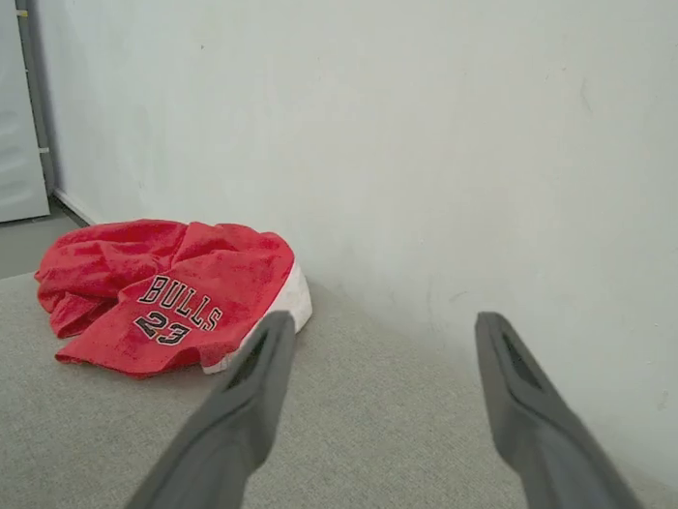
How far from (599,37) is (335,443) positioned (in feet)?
1.197

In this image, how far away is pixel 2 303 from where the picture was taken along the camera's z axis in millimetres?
435

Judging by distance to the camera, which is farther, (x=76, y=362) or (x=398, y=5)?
(x=398, y=5)

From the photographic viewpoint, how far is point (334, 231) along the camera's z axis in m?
0.674

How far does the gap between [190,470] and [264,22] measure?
706 millimetres

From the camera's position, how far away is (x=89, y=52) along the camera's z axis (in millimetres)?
1180

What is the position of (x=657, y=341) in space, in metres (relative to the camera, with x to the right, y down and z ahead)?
(0.270, 0.072, 0.371)

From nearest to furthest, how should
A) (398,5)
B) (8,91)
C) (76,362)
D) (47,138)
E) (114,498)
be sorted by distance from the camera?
(114,498), (76,362), (398,5), (8,91), (47,138)

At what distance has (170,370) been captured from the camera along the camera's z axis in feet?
1.089

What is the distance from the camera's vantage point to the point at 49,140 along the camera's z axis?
157.6 centimetres

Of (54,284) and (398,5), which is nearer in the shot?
(54,284)

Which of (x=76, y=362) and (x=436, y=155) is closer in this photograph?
(x=76, y=362)

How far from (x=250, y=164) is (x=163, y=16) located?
0.324 metres

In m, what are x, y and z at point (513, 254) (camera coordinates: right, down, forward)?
(0.174, -0.001, 0.464)

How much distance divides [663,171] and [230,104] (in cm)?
63.4

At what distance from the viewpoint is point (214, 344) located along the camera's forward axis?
329 mm

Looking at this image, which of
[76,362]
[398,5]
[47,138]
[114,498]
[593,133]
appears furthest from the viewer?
[47,138]

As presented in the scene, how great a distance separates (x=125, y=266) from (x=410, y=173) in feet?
1.010

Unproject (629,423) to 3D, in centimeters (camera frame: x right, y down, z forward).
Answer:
(26.9, 15.6, 40.0)

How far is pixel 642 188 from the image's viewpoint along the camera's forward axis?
1.185ft

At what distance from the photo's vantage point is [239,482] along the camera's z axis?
0.262 ft

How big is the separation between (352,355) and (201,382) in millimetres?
118

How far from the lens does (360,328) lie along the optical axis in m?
0.435
